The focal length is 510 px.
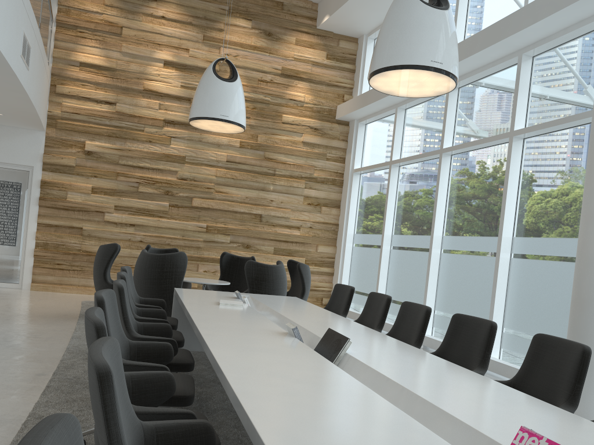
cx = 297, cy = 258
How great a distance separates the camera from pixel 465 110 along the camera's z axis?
811 cm

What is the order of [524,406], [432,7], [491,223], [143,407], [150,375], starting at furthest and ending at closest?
1. [491,223]
2. [432,7]
3. [150,375]
4. [524,406]
5. [143,407]

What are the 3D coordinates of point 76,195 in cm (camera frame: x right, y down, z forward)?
(-434, -123, 1011)

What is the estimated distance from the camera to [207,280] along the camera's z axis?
8.12 metres

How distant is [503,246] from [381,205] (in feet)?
12.2

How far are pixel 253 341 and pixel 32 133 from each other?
28.6ft

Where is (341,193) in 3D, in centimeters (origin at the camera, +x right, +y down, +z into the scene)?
(99, -144, 1151)

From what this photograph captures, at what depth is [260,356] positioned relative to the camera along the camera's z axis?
111 inches

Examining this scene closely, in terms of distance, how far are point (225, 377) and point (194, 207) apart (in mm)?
8734

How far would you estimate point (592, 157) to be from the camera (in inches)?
184

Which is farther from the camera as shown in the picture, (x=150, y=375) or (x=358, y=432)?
(x=150, y=375)

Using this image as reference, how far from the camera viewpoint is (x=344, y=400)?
7.02 ft

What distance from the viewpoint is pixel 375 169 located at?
10514 millimetres

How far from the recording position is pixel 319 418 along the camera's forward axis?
1884 mm

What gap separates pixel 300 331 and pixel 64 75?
8.53 m

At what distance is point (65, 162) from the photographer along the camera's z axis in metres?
10.0

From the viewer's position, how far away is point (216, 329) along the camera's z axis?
3.53m

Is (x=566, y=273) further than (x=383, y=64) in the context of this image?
Yes

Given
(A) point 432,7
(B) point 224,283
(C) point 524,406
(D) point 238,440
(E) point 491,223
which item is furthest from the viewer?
(B) point 224,283

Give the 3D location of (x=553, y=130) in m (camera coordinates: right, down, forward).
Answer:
(3.16, -1.57, 6.34)

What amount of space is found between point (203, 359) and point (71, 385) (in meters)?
1.65

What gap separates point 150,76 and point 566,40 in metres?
7.53

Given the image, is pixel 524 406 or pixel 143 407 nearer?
pixel 143 407
